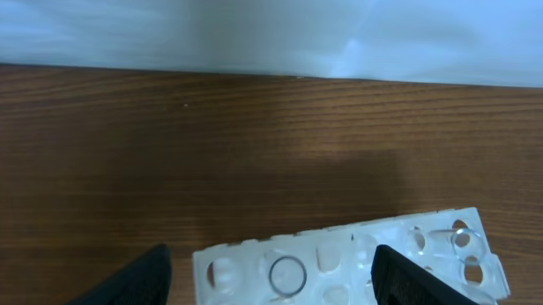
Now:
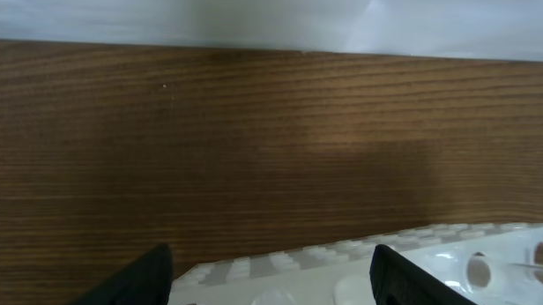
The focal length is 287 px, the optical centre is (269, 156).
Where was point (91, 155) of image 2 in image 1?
[126, 160]
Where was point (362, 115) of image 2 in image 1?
[345, 128]
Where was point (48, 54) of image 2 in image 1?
[90, 78]
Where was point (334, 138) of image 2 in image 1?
[322, 148]
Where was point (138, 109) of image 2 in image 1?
[164, 123]
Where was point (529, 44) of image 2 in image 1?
[477, 73]
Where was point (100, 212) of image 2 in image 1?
[135, 205]
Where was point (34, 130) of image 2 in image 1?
[81, 140]
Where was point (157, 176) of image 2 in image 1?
[180, 177]
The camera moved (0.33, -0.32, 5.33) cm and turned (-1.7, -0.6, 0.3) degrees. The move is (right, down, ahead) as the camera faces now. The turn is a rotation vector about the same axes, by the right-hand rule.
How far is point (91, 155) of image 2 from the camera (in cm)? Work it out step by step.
Match in image 1: (126, 160)
Lens distortion: small
Without the rotation = (126, 160) rotated by (1.7, 0.6, -0.3) degrees = (130, 152)
Parallax in x = 130 − 91 = 39 px
Pixels from centre = 130 − 269 = -139 px
Depth = (focal length × move right − pixels from centre × move ahead) ÷ parallax = (287 × 0.33 − (-139) × 5.33) ÷ 39 = (94.71 − (-740.87)) ÷ 39 = 835.58 ÷ 39 = 21.4 cm
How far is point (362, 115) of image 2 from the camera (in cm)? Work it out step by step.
Match in image 1: (345, 128)
Lens distortion: small
Without the rotation = (345, 128) rotated by (1.7, 0.6, -0.3) degrees = (348, 119)
Parallax in x = 348 − 362 = -14 px
Pixels from centre = 348 − 269 = 79 px
Depth = (focal length × move right − pixels from centre × move ahead) ÷ parallax = (287 × 0.33 − 79 × 5.33) ÷ (-14) = (94.71 − 421.07) ÷ (-14) = -326.36 ÷ (-14) = 23.3 cm
